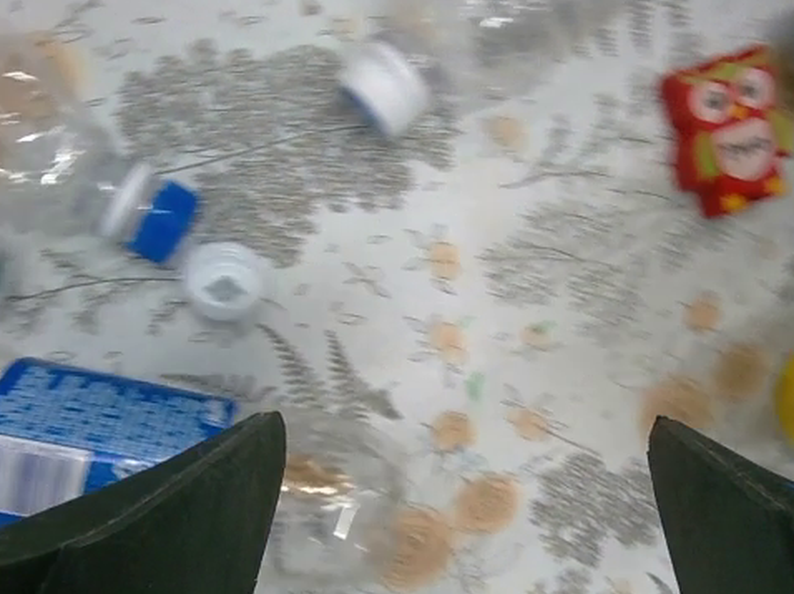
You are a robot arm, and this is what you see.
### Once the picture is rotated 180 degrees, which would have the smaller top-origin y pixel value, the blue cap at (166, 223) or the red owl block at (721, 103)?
the blue cap

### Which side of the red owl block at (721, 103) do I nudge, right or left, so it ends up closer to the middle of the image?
right

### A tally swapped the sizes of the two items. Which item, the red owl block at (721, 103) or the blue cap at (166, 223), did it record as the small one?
the red owl block

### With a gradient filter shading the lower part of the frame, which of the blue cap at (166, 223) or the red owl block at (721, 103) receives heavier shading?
the blue cap

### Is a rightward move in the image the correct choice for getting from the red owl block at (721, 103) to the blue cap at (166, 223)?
no

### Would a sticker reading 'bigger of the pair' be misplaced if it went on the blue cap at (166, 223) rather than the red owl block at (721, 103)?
yes

